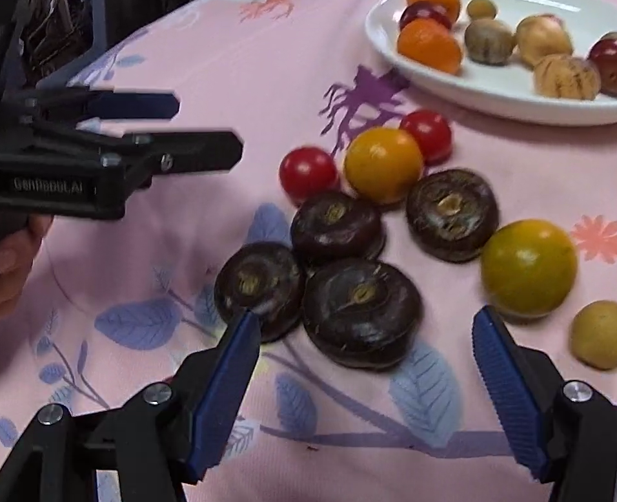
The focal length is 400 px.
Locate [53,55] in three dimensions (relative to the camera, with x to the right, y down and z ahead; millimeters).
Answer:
(-2203, -1513, 2513)

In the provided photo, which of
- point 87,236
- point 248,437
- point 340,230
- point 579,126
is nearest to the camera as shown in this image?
point 248,437

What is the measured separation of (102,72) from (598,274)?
507mm

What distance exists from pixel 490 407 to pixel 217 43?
399 mm

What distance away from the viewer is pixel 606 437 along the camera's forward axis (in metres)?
0.05

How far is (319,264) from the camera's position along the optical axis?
0.17 metres

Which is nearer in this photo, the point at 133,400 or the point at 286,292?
the point at 133,400

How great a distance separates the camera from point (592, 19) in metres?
0.25

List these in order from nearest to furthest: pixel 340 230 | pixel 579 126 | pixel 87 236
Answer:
pixel 340 230, pixel 579 126, pixel 87 236

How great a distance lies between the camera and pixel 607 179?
168mm

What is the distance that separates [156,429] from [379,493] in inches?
3.37

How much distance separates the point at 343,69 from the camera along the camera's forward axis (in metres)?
0.28

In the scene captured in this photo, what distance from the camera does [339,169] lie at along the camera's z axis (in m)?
0.21

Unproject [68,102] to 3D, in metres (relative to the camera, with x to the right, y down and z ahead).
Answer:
(-0.133, -0.074, 0.175)

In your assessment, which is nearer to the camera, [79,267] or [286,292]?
[286,292]

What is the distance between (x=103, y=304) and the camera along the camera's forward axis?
7.72 inches

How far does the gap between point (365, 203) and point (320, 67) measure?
168 millimetres

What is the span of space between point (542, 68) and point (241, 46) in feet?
0.93

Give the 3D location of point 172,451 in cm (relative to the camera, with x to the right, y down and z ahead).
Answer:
(-2.8, 4.0, 7.0)

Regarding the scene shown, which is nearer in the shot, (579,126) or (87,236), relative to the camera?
(579,126)

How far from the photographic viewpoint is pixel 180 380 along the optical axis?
8.9 cm

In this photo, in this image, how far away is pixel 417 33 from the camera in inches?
8.57

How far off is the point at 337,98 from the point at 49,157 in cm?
19.9
